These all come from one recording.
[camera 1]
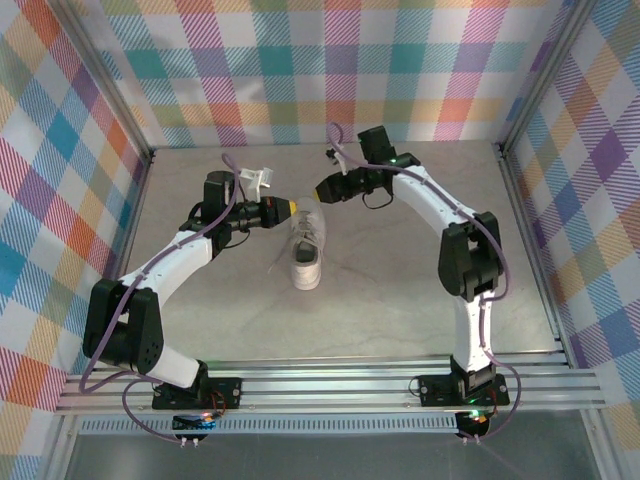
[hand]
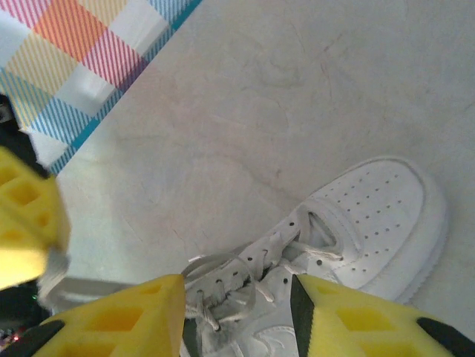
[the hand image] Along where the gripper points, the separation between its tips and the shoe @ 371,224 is 9.2 centimetres.
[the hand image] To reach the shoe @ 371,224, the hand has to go right.
